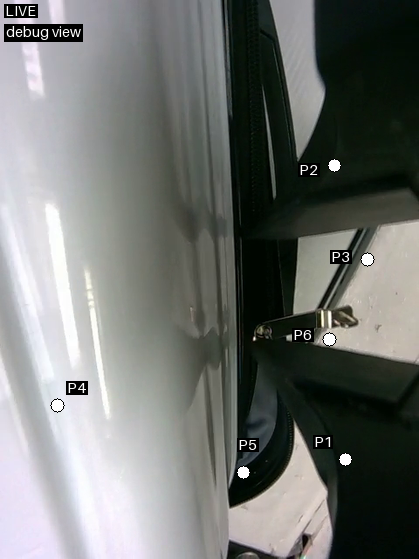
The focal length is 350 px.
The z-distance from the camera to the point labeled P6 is 293 mm.
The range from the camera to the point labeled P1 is 53 mm.
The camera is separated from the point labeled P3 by 274 mm.
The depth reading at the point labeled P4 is 81 mm.
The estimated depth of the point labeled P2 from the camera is 60 mm.
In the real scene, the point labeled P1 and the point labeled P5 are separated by 194 mm, point to point.
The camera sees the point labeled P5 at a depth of 220 mm.
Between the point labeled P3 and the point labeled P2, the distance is 237 mm.
